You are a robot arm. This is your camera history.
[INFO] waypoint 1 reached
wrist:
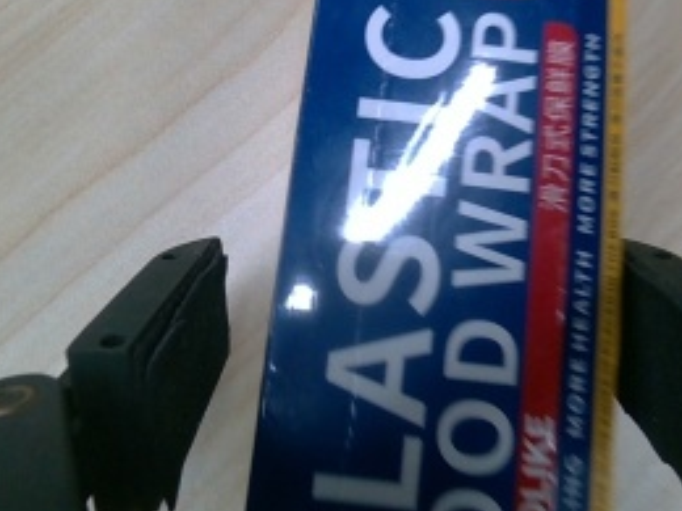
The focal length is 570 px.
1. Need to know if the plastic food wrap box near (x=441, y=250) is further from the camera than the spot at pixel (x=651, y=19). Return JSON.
{"estimate": false}
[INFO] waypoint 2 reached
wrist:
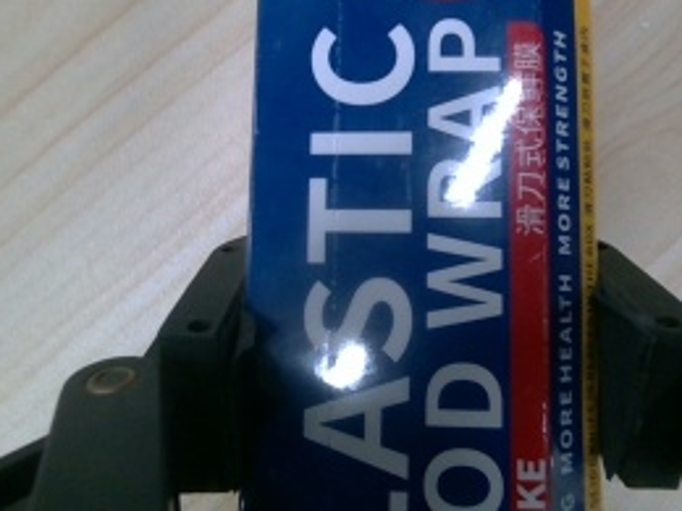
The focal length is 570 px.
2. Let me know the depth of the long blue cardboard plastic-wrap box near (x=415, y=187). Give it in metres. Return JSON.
{"estimate_m": 0.077}
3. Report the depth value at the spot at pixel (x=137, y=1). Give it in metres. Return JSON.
{"estimate_m": 0.140}
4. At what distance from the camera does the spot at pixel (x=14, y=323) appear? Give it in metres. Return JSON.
{"estimate_m": 0.140}
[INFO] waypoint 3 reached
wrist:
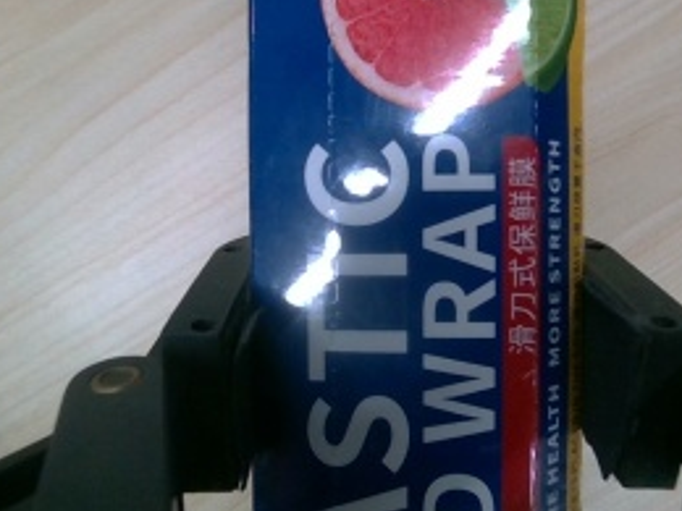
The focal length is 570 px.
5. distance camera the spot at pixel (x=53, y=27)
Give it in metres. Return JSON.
{"estimate_m": 0.194}
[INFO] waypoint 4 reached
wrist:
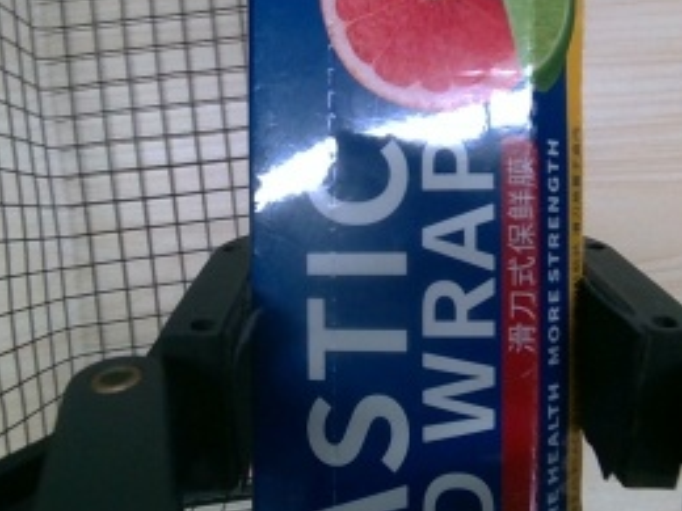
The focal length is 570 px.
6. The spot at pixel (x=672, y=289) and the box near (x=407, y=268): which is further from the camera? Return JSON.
{"estimate": "spot at pixel (x=672, y=289)"}
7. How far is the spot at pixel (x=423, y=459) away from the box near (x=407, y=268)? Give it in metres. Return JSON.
{"estimate_m": 0.027}
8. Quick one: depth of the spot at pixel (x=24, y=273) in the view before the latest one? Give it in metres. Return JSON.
{"estimate_m": 0.201}
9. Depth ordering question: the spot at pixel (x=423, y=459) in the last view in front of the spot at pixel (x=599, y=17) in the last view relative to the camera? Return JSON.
{"estimate": true}
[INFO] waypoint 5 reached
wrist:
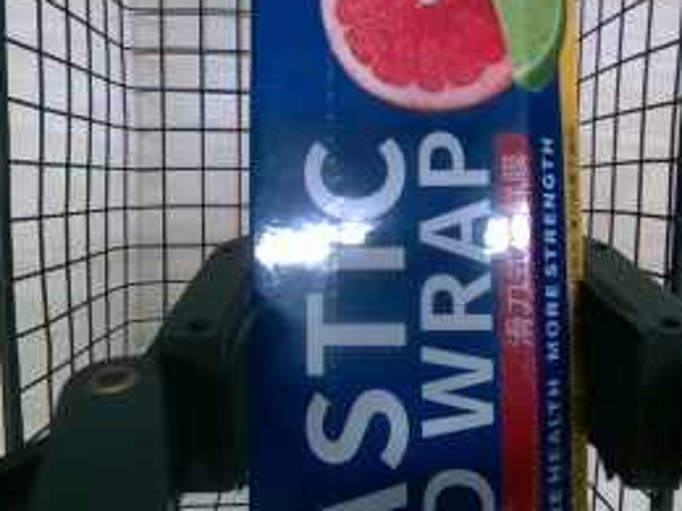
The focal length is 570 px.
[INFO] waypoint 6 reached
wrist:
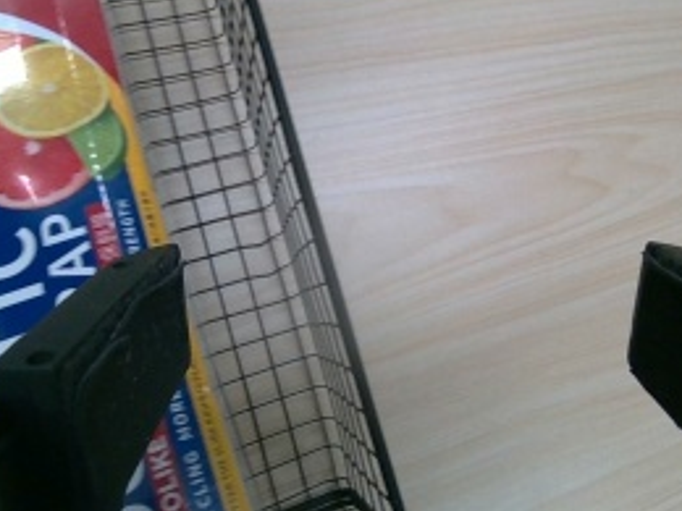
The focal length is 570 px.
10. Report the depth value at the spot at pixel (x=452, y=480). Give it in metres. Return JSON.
{"estimate_m": 0.250}
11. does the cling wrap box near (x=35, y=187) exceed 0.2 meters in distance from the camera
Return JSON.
{"estimate": false}
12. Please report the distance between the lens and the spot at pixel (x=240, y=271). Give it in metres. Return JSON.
{"estimate_m": 0.239}
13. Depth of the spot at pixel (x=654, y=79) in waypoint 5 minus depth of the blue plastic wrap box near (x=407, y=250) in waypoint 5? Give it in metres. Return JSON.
{"estimate_m": 0.117}
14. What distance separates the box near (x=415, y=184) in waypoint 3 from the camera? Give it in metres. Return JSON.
{"estimate_m": 0.079}
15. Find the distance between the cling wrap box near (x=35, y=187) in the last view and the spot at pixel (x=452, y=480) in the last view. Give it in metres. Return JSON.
{"estimate_m": 0.202}
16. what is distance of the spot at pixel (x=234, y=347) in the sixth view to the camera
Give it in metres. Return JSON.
{"estimate_m": 0.236}
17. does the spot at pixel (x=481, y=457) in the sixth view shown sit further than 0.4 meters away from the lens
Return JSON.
{"estimate": false}
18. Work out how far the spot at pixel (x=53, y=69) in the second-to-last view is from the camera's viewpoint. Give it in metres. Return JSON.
{"estimate_m": 0.187}
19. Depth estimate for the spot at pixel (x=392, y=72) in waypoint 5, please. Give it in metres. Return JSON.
{"estimate_m": 0.078}
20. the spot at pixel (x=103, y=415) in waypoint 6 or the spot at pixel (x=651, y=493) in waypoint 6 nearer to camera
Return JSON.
{"estimate": "spot at pixel (x=103, y=415) in waypoint 6"}
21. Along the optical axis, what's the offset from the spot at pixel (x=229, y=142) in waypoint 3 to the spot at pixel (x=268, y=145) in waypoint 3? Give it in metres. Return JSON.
{"estimate_m": -0.119}
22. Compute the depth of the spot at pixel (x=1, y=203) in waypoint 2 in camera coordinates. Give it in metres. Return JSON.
{"estimate_m": 0.139}
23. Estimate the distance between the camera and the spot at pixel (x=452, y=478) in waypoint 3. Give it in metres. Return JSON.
{"estimate_m": 0.080}
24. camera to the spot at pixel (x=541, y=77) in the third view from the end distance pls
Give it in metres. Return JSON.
{"estimate_m": 0.077}
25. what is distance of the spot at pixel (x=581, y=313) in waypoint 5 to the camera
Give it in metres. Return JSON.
{"estimate_m": 0.082}
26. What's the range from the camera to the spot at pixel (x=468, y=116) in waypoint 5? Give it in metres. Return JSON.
{"estimate_m": 0.078}
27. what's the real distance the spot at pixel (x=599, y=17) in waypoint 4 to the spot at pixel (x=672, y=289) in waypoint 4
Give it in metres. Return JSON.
{"estimate_m": 0.131}
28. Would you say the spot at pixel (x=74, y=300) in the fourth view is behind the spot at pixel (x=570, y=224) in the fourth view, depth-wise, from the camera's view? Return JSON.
{"estimate": true}
